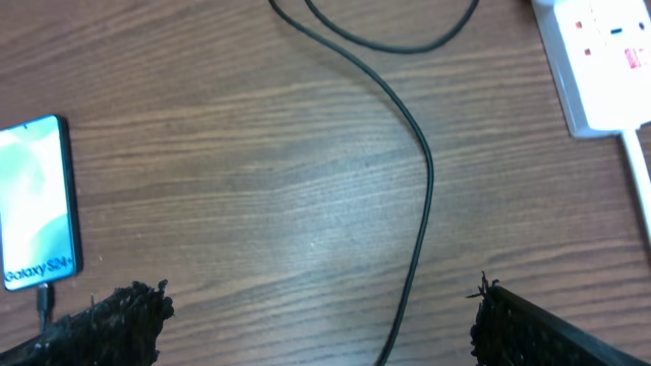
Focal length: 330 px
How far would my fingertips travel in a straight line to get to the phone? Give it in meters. 0.338
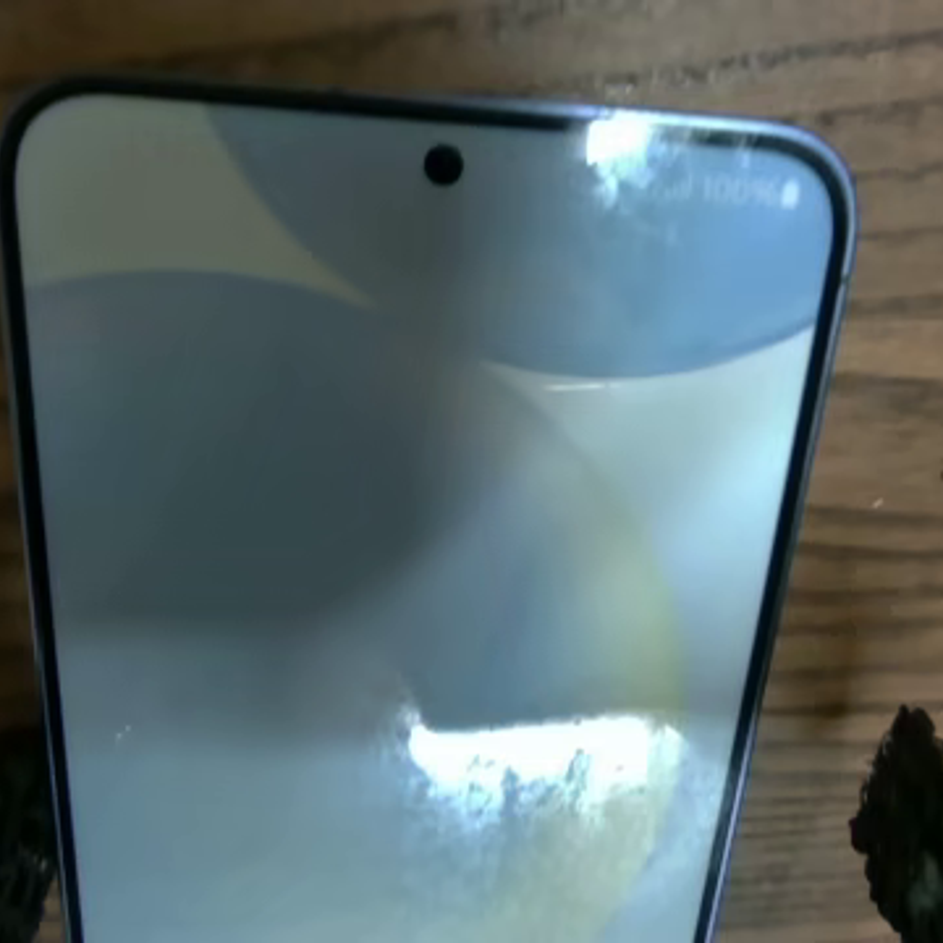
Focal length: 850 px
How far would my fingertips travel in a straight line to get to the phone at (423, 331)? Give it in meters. 0.050
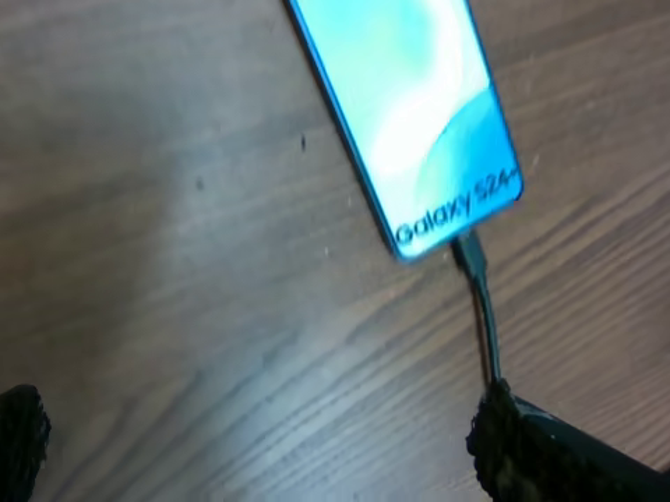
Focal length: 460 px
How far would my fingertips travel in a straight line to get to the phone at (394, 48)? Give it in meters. 0.160
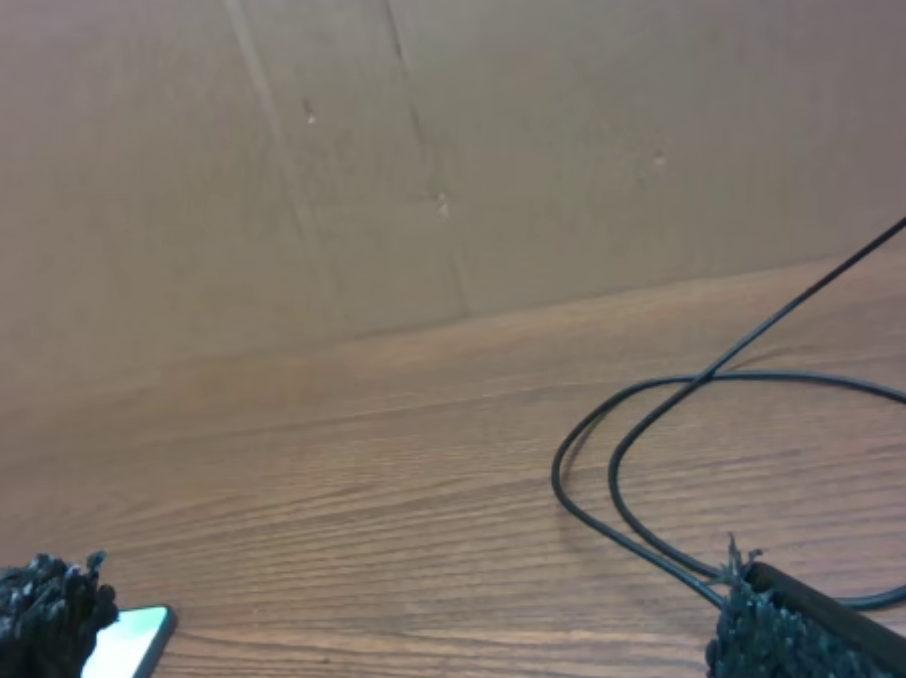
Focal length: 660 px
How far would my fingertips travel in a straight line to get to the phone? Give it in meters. 0.330
